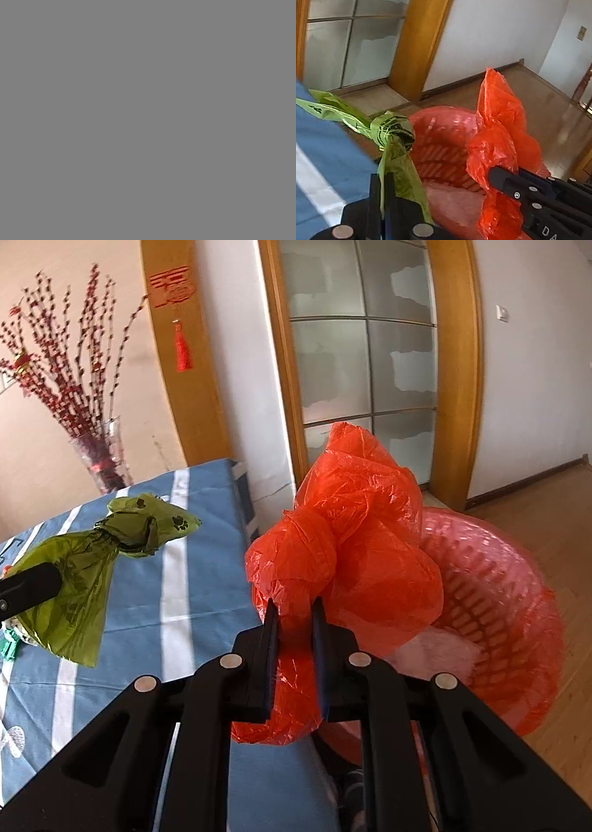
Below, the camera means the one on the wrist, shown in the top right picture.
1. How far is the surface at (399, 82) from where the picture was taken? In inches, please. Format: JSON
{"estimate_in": 73.6}
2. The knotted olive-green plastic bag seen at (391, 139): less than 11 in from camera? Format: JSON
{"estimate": true}
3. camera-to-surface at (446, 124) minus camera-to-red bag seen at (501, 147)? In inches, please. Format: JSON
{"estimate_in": 10.3}
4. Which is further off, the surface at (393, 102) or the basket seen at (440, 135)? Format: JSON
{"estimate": "surface at (393, 102)"}
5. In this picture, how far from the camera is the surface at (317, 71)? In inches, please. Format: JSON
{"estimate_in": 53.1}
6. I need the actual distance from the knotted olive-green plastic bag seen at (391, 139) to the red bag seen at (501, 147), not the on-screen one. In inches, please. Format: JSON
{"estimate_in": 4.3}
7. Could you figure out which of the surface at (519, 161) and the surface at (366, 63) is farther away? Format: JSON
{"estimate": "surface at (366, 63)"}
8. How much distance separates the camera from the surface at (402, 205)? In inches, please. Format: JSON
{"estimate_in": 3.8}
